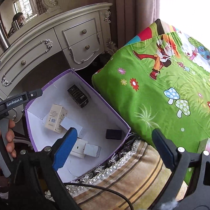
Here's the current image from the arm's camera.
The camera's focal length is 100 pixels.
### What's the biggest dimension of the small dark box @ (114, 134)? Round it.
2 inches

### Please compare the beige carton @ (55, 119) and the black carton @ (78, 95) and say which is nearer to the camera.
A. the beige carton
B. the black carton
A

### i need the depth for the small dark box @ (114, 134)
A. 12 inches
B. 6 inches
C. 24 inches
A

